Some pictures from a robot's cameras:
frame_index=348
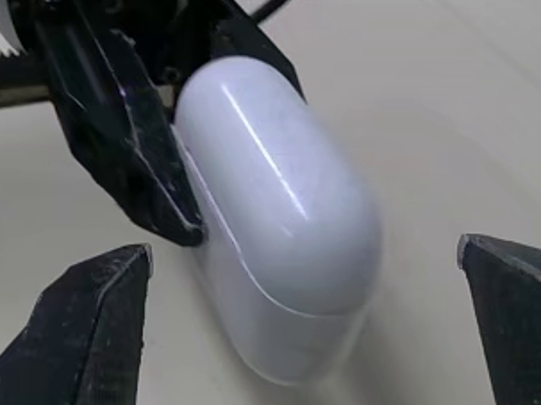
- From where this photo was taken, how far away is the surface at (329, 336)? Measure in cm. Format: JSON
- {"estimate_cm": 10.6}
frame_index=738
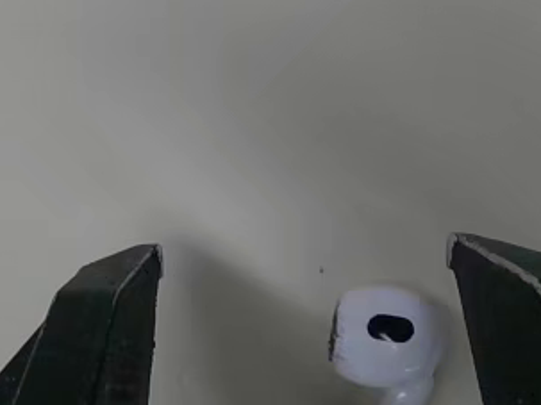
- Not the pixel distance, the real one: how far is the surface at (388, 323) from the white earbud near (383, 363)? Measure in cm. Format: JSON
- {"estimate_cm": 0.6}
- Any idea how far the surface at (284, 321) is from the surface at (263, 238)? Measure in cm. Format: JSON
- {"estimate_cm": 1.3}
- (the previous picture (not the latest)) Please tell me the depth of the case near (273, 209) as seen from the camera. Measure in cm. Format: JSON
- {"estimate_cm": 10.3}
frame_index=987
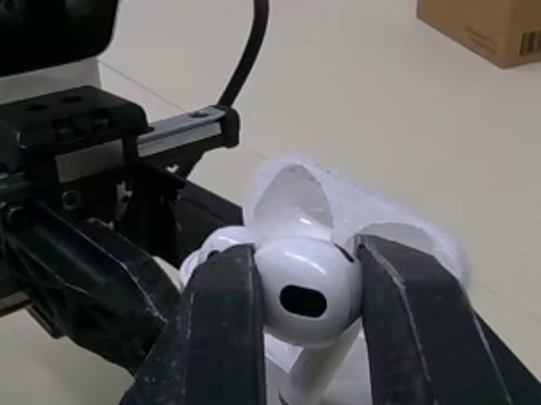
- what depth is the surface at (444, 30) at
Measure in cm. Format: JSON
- {"estimate_cm": 63.9}
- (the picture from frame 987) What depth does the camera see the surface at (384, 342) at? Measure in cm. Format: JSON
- {"estimate_cm": 8.1}
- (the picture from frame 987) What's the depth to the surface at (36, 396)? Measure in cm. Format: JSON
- {"estimate_cm": 31.3}
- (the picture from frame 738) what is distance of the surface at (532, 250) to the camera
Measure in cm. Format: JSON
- {"estimate_cm": 10.1}
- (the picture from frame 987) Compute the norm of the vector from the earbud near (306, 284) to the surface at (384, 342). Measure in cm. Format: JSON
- {"estimate_cm": 1.6}
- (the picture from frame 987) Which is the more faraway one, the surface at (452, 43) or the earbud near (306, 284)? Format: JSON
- {"estimate": "surface at (452, 43)"}
